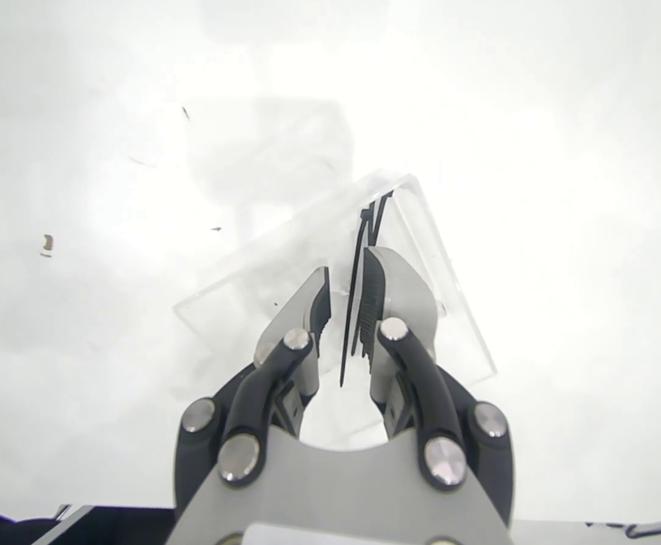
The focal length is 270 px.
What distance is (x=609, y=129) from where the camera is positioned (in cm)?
11.1

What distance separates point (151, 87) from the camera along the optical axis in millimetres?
106

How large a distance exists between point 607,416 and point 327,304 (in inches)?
8.98

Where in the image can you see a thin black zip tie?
[352, 288]

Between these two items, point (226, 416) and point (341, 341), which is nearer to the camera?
point (226, 416)

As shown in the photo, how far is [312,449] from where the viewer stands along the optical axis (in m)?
0.06

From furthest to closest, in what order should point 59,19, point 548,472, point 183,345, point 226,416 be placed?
point 548,472 → point 183,345 → point 59,19 → point 226,416

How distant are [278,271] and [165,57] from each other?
94mm

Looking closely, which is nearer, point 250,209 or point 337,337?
point 250,209

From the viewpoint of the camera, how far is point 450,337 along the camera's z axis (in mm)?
154

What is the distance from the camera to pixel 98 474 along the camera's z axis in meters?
0.20

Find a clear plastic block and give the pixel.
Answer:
(297,240)

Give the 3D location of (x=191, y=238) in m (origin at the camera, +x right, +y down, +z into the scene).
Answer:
(-0.065, -0.016, 0.130)

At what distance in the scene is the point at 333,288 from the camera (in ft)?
0.46

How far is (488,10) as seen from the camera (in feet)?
0.31

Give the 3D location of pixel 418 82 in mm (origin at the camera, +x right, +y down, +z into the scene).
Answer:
(36, -76, 104)

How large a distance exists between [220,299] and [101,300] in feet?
0.19

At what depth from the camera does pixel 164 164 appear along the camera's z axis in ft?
0.38

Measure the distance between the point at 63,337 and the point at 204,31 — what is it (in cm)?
16.2
